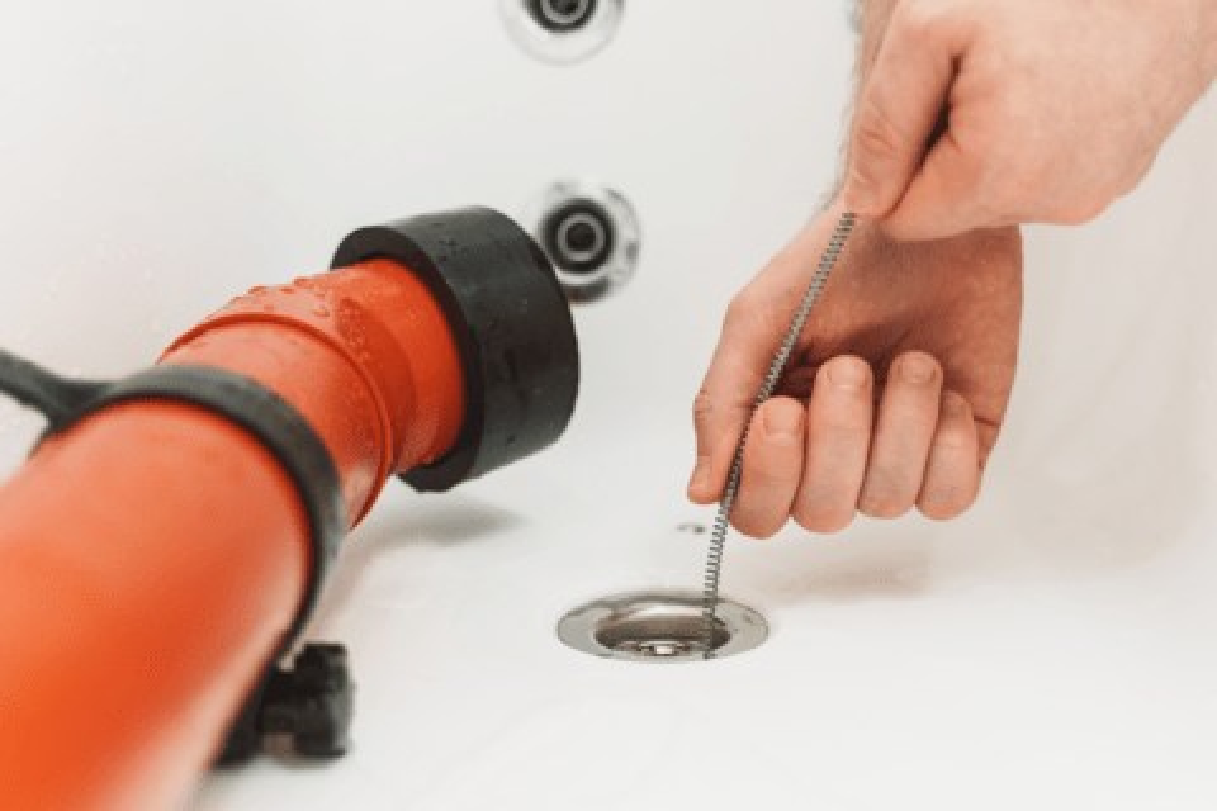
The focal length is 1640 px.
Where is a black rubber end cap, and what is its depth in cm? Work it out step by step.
Location: (488, 333)
Edges: (447, 211), (528, 454)
Span in pixels = √((528 - 447)² + (454 - 211)²) = 256 px
Physical span ≈ 8.6 cm
Distance from the camera = focal length × physical span / span in pixels = 1640 × 8.6 / 256 = 55.1 cm
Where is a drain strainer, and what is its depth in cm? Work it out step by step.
Location: (660, 627)
Edges: (559, 627), (766, 627)
Span in pixels = 766 - 559 = 207 px
Physical span ≈ 6.8 cm
Distance from the camera = focal length × physical span / span in pixels = 1640 × 6.8 / 207 = 53.9 cm
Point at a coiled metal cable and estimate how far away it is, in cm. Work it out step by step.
Location: (744, 439)
Edges: (703, 652), (845, 216)
Span in pixels = √((845 - 703)² + (652 - 216)²) = 459 px
Physical span ≈ 15.0 cm
Distance from the camera = focal length × physical span / span in pixels = 1640 × 15.0 / 459 = 53.6 cm
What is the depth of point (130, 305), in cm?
54.5
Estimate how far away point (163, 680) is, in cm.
36.2
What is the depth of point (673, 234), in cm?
70.3
